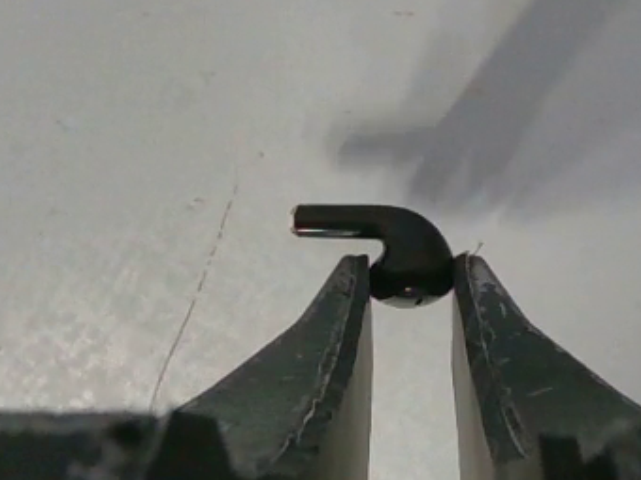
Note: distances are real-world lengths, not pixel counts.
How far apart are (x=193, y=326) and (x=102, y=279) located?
2.1cm

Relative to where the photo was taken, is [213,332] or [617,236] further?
[213,332]

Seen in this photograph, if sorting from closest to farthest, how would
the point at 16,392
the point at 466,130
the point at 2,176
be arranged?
the point at 466,130, the point at 2,176, the point at 16,392

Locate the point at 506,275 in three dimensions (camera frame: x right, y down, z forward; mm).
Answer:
(37, 7, 160)

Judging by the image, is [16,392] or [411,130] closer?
[411,130]

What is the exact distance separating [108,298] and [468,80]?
0.090 m

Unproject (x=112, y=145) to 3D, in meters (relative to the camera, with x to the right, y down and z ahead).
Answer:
(-0.040, -0.019, 0.164)

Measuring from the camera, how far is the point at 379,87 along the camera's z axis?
14.8 cm

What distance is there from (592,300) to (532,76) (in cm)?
4.8

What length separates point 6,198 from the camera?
17.4cm

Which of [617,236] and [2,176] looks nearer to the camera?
[617,236]

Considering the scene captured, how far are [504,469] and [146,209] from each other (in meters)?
0.121

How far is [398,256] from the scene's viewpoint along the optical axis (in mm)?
141

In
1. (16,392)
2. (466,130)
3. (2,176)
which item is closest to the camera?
(466,130)

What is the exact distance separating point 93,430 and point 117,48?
12.9 cm

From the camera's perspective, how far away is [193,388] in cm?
18.7

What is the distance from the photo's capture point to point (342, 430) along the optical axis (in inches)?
3.00

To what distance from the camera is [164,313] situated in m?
0.180

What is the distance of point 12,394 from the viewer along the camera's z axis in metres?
0.198

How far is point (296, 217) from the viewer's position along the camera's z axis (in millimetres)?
155

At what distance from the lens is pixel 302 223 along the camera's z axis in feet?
0.506

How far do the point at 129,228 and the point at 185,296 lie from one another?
0.061 feet

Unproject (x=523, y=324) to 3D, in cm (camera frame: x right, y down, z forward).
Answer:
(2.7, 1.1, 10.5)
